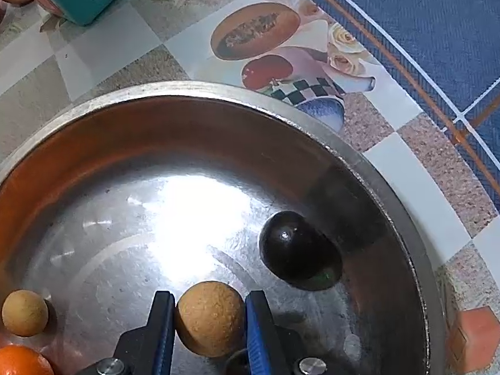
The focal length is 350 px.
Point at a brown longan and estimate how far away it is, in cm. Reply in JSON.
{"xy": [210, 326], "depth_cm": 11.7}
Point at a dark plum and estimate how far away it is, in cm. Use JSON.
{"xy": [299, 248], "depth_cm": 12.2}
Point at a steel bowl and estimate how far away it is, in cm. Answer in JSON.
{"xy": [185, 93], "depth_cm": 13.9}
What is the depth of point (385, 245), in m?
0.111
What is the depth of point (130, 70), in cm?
19.2
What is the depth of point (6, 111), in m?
0.217
